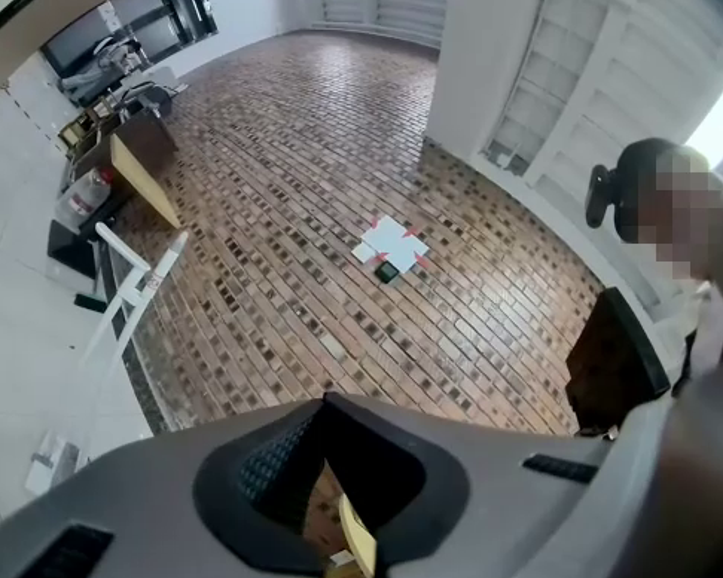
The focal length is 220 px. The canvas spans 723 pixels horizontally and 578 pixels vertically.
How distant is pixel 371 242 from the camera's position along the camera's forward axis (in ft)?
3.72

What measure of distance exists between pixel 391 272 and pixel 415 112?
1.63m

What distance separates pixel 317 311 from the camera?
3.255ft

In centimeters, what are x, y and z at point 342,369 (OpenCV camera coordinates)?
(-7.2, 33.6, 90.6)

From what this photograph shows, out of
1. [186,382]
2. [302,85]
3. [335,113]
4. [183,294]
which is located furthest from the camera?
[302,85]

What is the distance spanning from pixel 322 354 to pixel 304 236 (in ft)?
2.01

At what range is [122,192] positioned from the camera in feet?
3.41

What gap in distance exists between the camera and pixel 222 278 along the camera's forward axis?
1.02 meters

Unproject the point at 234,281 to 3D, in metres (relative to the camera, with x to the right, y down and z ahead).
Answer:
(-0.643, -0.038, 1.022)

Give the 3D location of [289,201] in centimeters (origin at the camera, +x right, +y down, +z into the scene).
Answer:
(-41.6, -52.6, 122.8)

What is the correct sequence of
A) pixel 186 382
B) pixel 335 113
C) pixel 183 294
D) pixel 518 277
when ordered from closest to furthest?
pixel 186 382 → pixel 183 294 → pixel 518 277 → pixel 335 113

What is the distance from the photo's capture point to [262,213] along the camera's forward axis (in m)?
1.19

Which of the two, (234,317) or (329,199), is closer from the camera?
(234,317)

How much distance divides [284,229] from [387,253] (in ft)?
1.85

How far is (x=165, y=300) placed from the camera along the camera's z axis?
95.1 centimetres

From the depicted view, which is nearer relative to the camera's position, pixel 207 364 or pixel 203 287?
pixel 207 364

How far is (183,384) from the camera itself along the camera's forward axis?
0.81 m

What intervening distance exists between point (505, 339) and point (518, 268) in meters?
0.41

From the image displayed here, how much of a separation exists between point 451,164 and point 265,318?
1.52 metres

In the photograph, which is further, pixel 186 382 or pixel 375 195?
pixel 375 195

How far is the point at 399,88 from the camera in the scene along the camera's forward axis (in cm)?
188.4

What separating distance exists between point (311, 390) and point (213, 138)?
86.94 inches

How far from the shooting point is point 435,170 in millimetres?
1371
